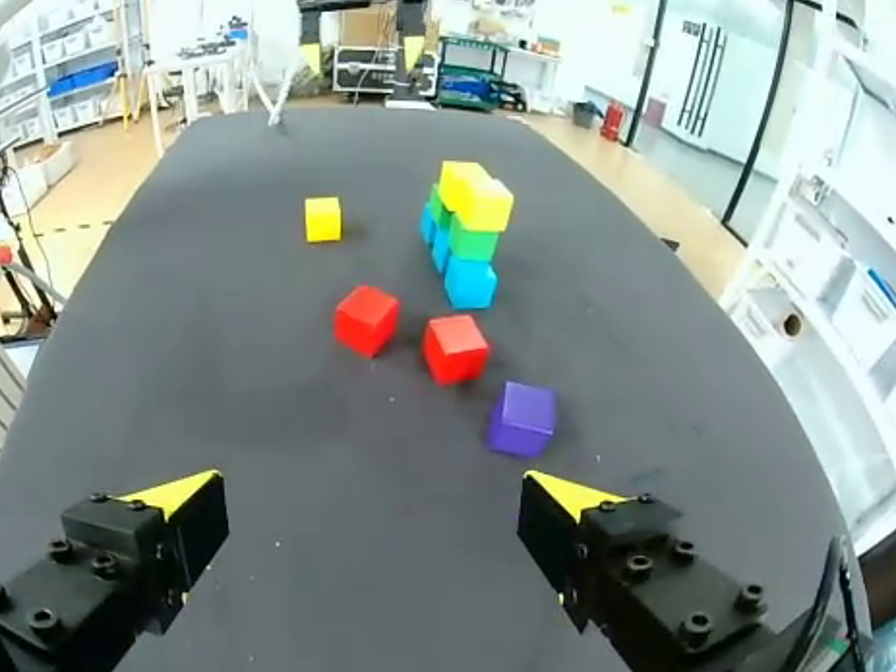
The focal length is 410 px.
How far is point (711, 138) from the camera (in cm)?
256.6
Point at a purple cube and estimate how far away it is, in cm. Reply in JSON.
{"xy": [523, 417], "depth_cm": 20.7}
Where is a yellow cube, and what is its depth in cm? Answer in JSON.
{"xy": [488, 212], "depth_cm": 27.1}
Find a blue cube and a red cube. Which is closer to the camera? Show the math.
Blue cube: at (473, 281), depth ≈ 29.9 cm
Red cube: at (364, 324), depth ≈ 25.2 cm
Compare the depths: 25.2 < 29.9
Closer to the camera: red cube
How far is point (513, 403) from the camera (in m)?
0.212
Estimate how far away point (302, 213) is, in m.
0.394
